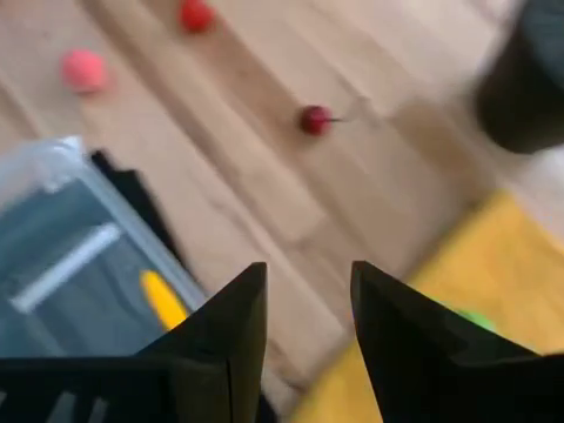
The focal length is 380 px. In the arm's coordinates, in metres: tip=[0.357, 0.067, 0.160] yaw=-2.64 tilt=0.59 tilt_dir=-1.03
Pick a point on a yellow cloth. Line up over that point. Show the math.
Yellow cloth: at (501, 272)
Going straight down, the gripper lands at: (299, 292)
Offset right in the picture ≈ 0.144 m
Offset up in the picture ≈ 0.015 m
Picture right, in the arm's axes = (cos(yaw), sin(yaw)) = (cos(-2.64), sin(-2.64)) = (-0.877, -0.481)
Picture up, in the arm's axes = (-sin(yaw), cos(yaw)) = (0.481, -0.877)
Move = offset right × picture right + offset up × picture up = 0.144 × (-0.877, -0.481) + 0.015 × (0.481, -0.877) = (-0.119, -0.082) m
New position = tip + move = (0.357, 0.067) + (-0.119, -0.082) = (0.238, -0.015) m
Length of the move = √((-0.119)² + (-0.082)²) = 0.145 m
Lined up already (within 0.02 m)? 0.145 ≥ 0.02, so no
